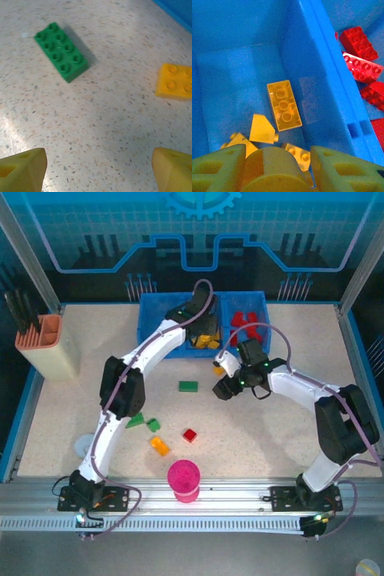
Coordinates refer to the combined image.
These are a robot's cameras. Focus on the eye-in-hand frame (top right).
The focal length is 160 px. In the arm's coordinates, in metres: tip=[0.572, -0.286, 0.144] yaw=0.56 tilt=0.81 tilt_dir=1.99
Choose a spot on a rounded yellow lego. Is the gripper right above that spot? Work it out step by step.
Rounded yellow lego: pixel (272, 168)
Spot straight below the gripper: (278, 152)
Gap right in the image ~ -0.005 m
Gap up in the image ~ -0.006 m
Image right, in the arm's axes = (cos(yaw), sin(yaw)) = (cos(0.56), sin(0.56)) = (0.847, 0.531)
Image up, in the arm's axes = (-sin(yaw), cos(yaw)) = (-0.531, 0.847)
Move = gap right * image right + gap up * image up = -0.005 * (0.847, 0.531) + (-0.006) * (-0.531, 0.847) = (-0.001, -0.008) m
New position = tip + move = (0.572, -0.286) + (-0.001, -0.008) = (0.571, -0.294) m
Length of the move = sqrt((-0.001)**2 + (-0.008)**2) = 0.008 m
Lined up (within 0.02 m)? 0.008 < 0.02, so yes
